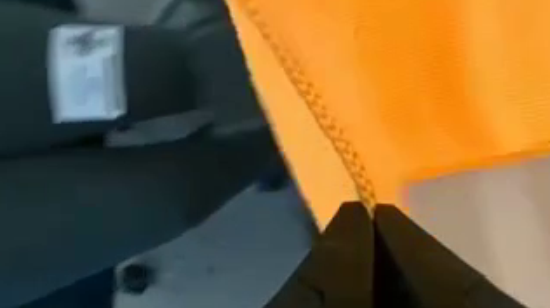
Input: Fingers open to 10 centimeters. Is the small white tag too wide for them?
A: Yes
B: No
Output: B
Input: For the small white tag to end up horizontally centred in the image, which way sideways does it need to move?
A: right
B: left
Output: A
